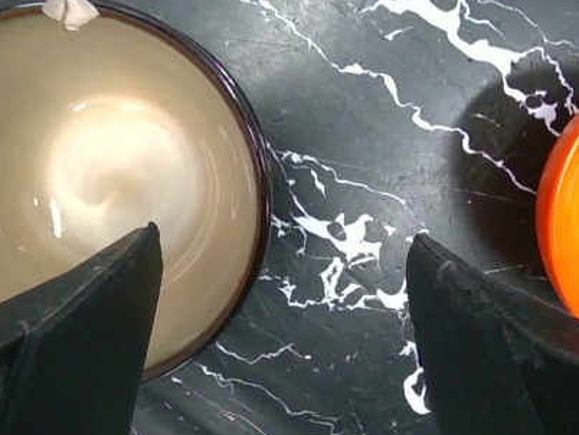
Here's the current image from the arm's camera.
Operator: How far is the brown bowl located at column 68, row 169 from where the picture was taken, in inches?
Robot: About 8in.
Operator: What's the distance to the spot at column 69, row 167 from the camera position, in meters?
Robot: About 0.19m.
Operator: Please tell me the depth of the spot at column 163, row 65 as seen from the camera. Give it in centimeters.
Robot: About 16cm.
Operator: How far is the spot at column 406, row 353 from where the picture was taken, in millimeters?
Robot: About 256mm.
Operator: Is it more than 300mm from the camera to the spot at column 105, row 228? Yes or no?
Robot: No.
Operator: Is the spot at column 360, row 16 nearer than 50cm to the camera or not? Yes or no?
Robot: Yes.
